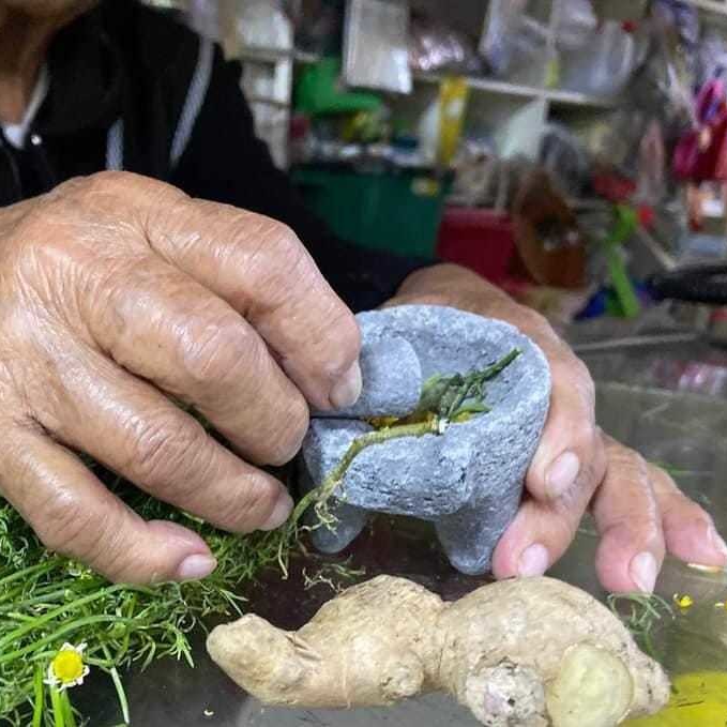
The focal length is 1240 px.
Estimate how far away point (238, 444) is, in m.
0.336
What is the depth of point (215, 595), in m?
0.355
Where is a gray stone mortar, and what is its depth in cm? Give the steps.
Location: (434, 463)
Edge pixels: (337, 550), (487, 319)
Size in the image = √((487 - 337)² + (550 - 319)²) = 275 px
Actual size ≈ 7.8 cm
Distance = focal length × actual size / size in the image = 1240 × 7.8 / 275 = 35.2 cm
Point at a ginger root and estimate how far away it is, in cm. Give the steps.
Location: (453, 655)
Edge pixels: (206, 645), (661, 669)
Size in the image = √((661 - 206)² + (669 - 645)²) = 456 px
Actual size ≈ 11.8 cm
Distance = focal length × actual size / size in the image = 1240 × 11.8 / 456 = 32.1 cm
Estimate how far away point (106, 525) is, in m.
0.322
